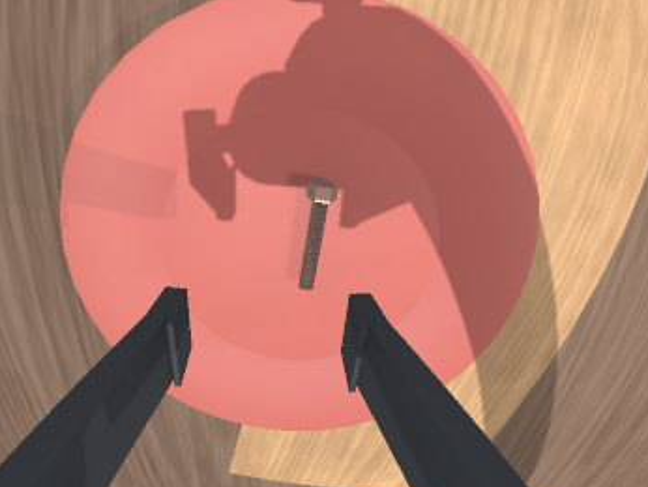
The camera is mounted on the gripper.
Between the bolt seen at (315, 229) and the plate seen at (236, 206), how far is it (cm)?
4.0 centimeters
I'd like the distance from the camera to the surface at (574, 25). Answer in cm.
16.5 centimeters
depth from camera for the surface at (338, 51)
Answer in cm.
15.9 centimeters
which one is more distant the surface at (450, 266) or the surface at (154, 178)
the surface at (450, 266)
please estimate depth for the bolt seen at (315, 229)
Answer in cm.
19.1 centimeters
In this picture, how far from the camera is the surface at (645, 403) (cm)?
30.2 centimeters
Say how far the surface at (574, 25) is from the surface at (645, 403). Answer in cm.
35.9 centimeters
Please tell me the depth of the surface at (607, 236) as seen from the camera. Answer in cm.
21.8 centimeters
